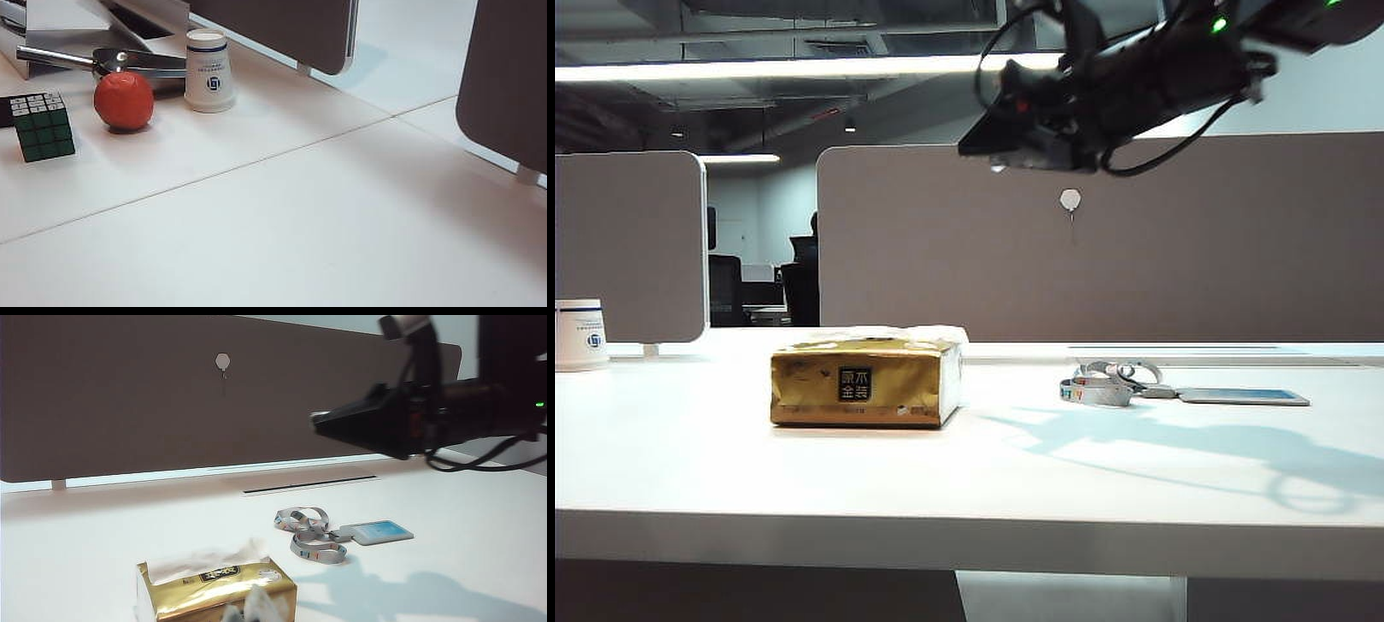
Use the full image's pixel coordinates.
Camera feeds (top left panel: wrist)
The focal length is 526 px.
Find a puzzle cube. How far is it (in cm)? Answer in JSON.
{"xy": [45, 126], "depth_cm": 60.7}
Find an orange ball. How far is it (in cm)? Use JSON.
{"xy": [124, 101], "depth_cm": 65.2}
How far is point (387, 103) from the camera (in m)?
0.756
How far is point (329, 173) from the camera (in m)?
0.598
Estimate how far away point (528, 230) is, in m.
0.505
